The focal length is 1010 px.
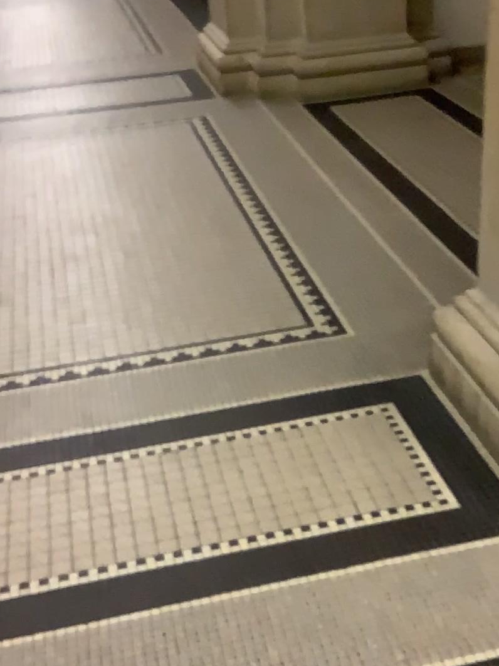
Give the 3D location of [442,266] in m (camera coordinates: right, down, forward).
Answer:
(0.64, -0.22, 3.35)

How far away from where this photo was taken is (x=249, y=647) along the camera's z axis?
72.4 inches

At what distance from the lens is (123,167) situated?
15.0ft

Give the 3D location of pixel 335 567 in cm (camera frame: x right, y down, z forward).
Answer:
(17, 48, 202)

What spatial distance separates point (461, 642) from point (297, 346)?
1.27m

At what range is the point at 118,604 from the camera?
198cm

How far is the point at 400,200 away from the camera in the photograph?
3938 millimetres

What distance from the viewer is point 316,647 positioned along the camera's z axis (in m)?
1.82

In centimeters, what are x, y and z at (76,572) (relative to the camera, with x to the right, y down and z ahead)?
(-36, 50, 208)

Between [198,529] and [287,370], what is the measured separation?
0.73 metres

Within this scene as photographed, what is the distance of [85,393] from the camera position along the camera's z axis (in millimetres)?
2783

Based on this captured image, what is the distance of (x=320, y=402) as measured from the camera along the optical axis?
2.61m

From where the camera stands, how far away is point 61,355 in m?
3.00

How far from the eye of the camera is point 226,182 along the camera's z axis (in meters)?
4.30
